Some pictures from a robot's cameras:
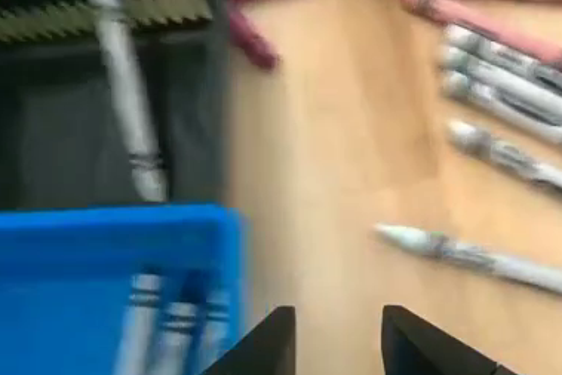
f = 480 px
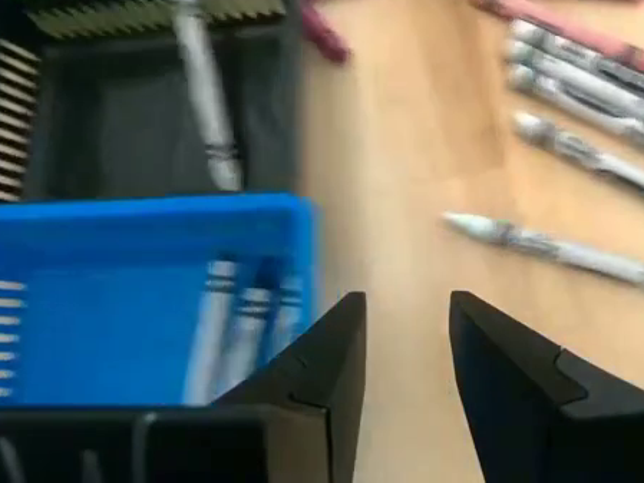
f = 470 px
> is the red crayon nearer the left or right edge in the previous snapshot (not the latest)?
Right.
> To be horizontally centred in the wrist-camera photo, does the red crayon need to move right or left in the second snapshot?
Left.
